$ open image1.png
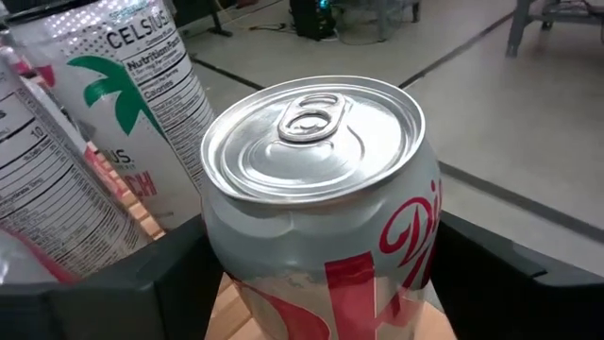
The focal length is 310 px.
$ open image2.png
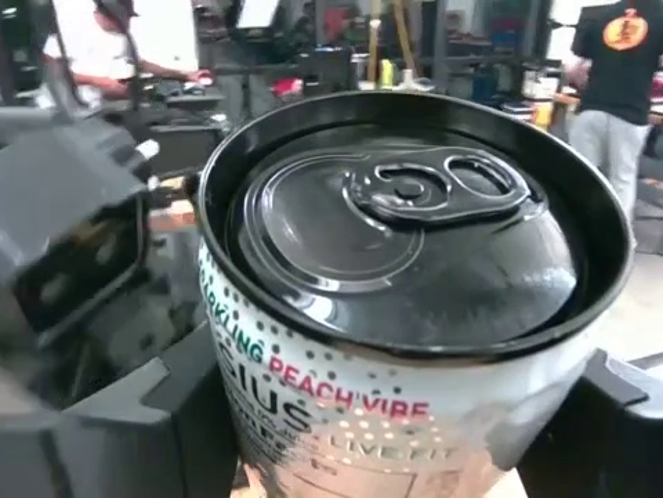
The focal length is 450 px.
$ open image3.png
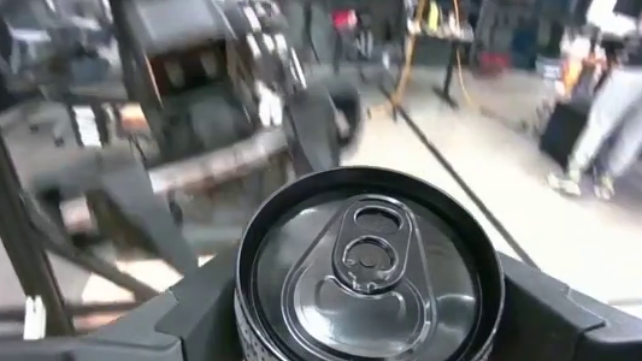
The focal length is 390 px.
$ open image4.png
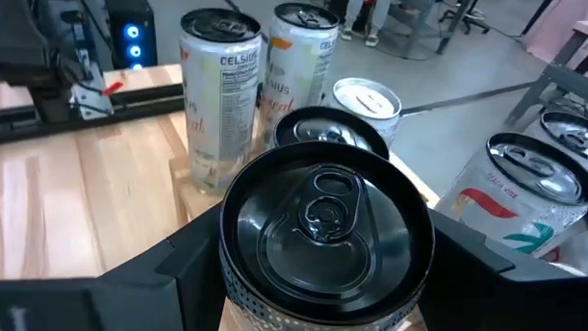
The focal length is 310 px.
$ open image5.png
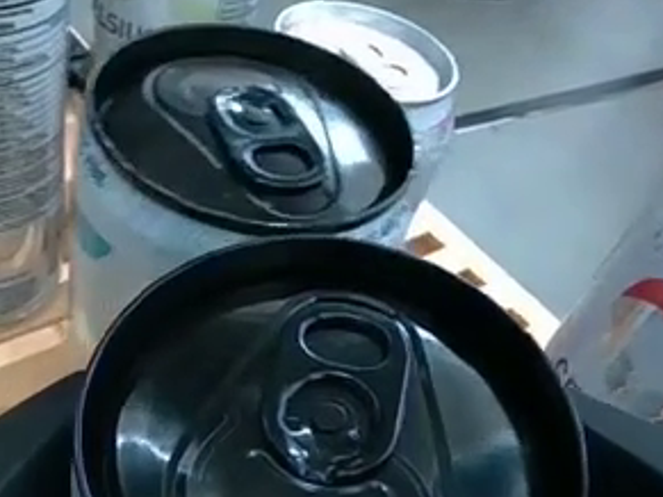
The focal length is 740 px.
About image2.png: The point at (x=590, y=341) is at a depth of 5.8 centimetres.
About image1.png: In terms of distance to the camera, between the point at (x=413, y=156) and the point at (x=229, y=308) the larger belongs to the point at (x=229, y=308).
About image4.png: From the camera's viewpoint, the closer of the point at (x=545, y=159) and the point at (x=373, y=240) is the point at (x=373, y=240).
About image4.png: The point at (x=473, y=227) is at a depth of 17.3 centimetres.
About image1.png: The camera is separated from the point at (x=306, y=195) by 6.3 centimetres.
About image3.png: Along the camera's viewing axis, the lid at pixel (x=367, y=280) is 7.8 centimetres out.
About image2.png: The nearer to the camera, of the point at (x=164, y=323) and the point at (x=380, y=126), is the point at (x=380, y=126).
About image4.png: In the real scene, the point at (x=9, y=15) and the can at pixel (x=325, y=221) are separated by 56.9 centimetres, point to point.
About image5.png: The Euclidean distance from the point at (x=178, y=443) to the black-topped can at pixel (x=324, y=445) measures 1.7 centimetres.
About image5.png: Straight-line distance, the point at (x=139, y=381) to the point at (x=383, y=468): 3.0 centimetres.
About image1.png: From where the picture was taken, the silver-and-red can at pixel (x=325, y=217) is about 6.3 centimetres away.
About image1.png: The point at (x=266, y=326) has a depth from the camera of 8.4 centimetres.
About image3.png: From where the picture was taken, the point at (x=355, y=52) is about 461.0 centimetres away.
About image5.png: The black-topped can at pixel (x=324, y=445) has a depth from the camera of 8.2 centimetres.
